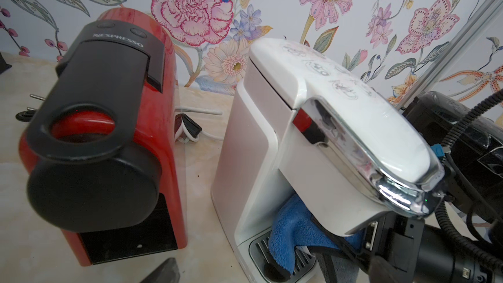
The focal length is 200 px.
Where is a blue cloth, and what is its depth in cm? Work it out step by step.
Position in the image: (296, 231)
Opposite edges: (272, 255), (313, 223)
Size in the image = √((313 - 272)² + (255 - 223)²) = 52 px
Real size ≈ 5.9 cm
Distance from the camera = focal length × real size / size in the image = 200 × 5.9 / 52 = 22.7 cm
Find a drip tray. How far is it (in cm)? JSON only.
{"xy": [259, 253], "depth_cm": 26.3}
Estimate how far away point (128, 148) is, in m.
0.116
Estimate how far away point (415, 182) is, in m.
0.117
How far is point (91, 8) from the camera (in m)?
0.371
